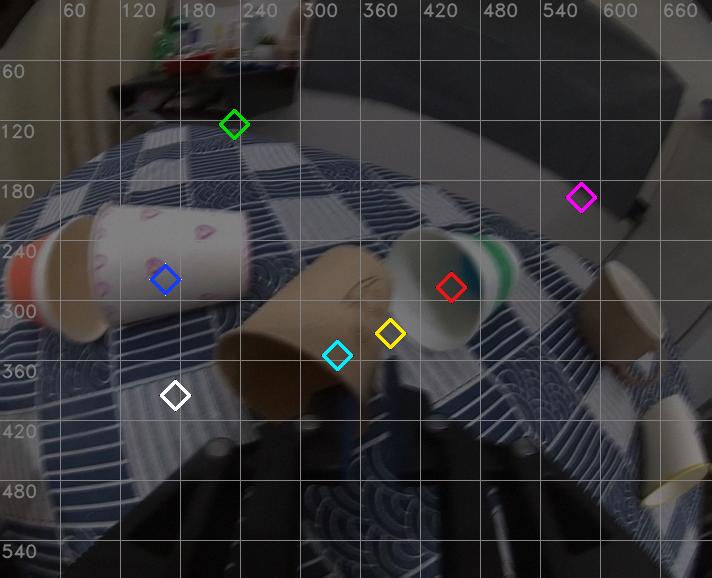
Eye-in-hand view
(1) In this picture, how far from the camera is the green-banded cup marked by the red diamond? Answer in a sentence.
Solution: I'd say 22.4 cm.
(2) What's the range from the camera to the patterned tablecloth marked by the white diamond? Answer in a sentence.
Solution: The patterned tablecloth marked by the white diamond sits about 12.9 cm away.
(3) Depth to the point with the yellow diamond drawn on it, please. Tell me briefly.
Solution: 18.9 cm or so.
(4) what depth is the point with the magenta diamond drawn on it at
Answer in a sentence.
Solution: Its depth is about 68.8 cm.
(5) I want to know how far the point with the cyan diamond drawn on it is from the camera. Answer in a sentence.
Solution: I'd estimate 9.4 cm.
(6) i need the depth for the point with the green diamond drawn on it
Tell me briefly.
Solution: 73.0 cm, roughly.
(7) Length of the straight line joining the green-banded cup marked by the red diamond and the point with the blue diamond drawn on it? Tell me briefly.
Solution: Somewhere around 19.8 cm.
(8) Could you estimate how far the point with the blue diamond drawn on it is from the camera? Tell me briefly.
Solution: Depth: 12.8 cm.
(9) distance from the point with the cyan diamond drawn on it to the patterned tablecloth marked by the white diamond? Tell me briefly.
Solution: Approximately 10.5 cm.
